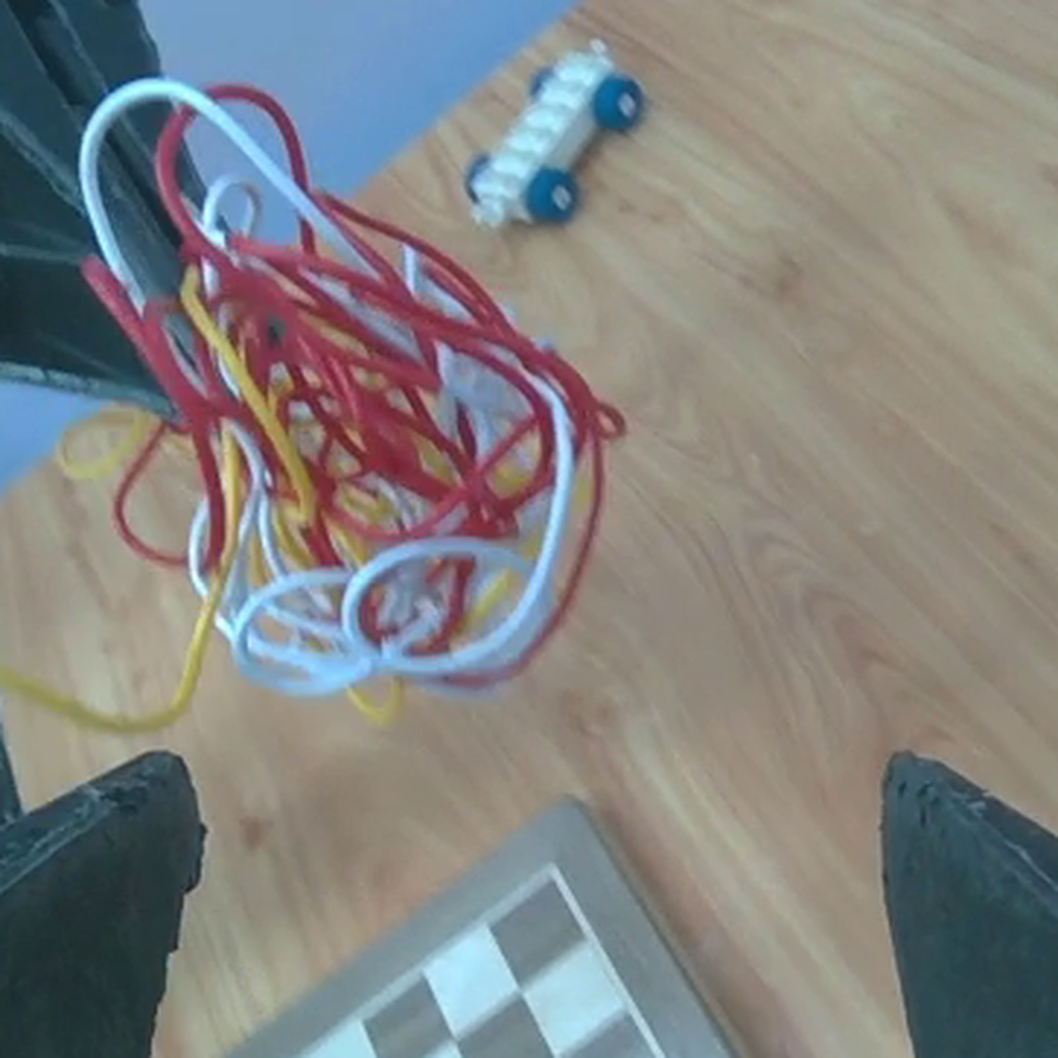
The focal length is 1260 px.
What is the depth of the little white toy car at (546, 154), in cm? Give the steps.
Actual span: about 10.6 cm
Endpoints: (496, 225), (611, 64)
Span in pixels = sqrt((611 - 496)^2 + (225 - 64)^2) = 198 px
Depth = focal length * actual span / span in pixels = 1260 * 10.6 / 198 = 67.5 cm
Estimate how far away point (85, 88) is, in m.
0.207
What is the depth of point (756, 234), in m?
0.596
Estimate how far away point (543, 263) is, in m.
0.656
